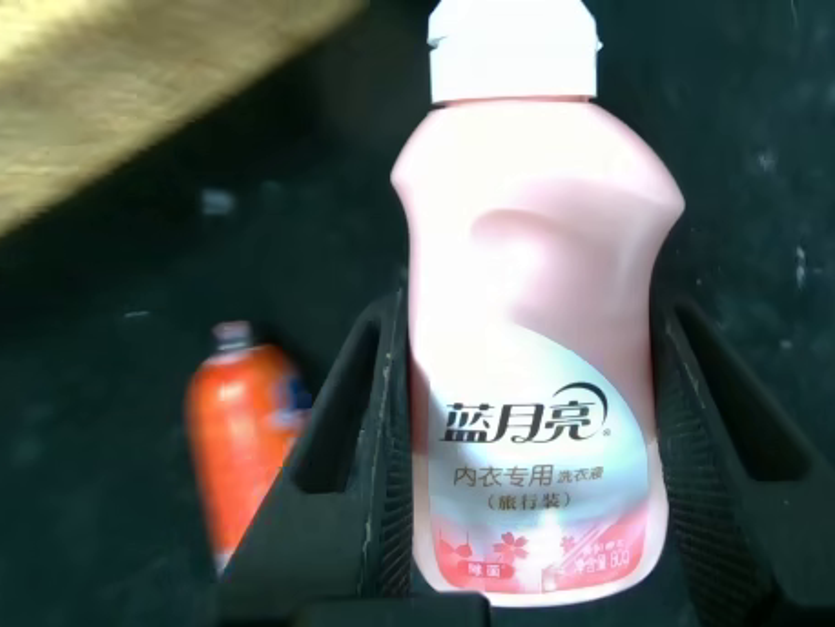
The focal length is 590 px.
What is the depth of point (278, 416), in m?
0.148
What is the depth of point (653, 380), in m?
0.108
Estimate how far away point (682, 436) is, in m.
0.093
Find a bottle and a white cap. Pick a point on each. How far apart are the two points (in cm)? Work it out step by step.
Bottle: at (542, 194), depth ≈ 9.1 cm
White cap: at (516, 46), depth ≈ 9.3 cm
Offset across the image ≈ 2.4 cm
Depth offset = 9.3 - 9.1 = 0.2 cm
Straight-line distance = √(offset across the image² + depth offset²) = √(2.4² + 0.2²) = 2.4 cm
